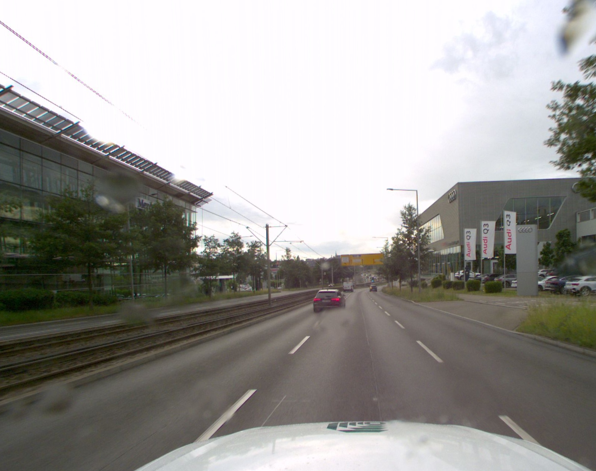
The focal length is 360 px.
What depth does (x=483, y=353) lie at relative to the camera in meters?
7.15

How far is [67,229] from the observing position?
32.0m

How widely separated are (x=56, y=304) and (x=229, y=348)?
35.2 meters

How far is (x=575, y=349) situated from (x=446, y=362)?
3420 mm

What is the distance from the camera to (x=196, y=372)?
21.8 ft

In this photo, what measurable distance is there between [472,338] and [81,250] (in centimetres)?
3123

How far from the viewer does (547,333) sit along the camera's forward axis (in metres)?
8.62

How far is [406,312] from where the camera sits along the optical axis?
19.2 metres

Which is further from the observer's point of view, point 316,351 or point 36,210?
point 36,210

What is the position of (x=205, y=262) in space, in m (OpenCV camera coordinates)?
(-12.78, 4.07, 54.35)

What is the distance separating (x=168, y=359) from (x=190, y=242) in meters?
37.5

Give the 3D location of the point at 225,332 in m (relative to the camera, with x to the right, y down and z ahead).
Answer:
(-2.37, 3.29, 12.45)

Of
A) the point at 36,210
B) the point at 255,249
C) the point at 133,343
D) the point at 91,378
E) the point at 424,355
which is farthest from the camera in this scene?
the point at 255,249

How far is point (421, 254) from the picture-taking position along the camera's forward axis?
39700 mm

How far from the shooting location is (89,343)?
11892mm

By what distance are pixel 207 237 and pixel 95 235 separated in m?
24.2

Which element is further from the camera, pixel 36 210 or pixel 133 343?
pixel 36 210

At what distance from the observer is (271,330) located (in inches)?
503

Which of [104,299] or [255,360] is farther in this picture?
[104,299]

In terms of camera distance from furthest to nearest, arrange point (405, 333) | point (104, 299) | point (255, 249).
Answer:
point (255, 249) > point (104, 299) > point (405, 333)

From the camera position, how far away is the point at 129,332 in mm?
14927

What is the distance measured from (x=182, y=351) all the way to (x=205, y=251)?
49273mm

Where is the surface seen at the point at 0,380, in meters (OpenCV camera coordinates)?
(-5.63, 2.79, 7.54)
